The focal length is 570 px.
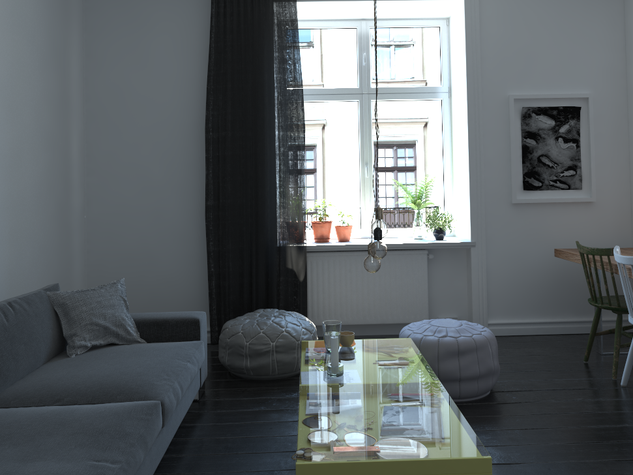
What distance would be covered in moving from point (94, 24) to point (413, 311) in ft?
11.5

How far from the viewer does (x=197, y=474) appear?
104 inches

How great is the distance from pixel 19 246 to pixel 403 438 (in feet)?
23.6

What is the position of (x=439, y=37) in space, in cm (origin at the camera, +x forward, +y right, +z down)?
(505, 112, -181)

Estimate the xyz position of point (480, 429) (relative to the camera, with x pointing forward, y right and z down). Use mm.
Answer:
(3031, 833, 961)

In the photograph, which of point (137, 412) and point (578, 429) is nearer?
point (137, 412)

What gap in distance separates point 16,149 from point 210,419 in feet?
6.60

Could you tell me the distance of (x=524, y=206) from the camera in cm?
470

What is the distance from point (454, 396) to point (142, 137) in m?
3.04

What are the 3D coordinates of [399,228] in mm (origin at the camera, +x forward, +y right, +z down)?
(5184, 746, -82)

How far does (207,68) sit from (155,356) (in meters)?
2.51

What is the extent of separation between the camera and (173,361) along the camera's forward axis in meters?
2.97

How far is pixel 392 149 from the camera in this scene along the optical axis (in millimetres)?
5128

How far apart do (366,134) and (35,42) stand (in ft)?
8.92

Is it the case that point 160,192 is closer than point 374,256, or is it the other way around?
point 374,256

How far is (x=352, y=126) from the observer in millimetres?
5105

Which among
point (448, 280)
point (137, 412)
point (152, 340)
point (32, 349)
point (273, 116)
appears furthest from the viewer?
point (448, 280)

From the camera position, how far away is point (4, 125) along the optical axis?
3.39 metres

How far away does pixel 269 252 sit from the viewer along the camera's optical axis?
4.54m

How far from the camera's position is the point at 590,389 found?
11.6 ft

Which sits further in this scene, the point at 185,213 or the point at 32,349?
the point at 185,213

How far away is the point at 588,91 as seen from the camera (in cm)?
462

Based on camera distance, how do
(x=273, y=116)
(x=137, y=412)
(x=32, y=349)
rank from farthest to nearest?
1. (x=273, y=116)
2. (x=32, y=349)
3. (x=137, y=412)
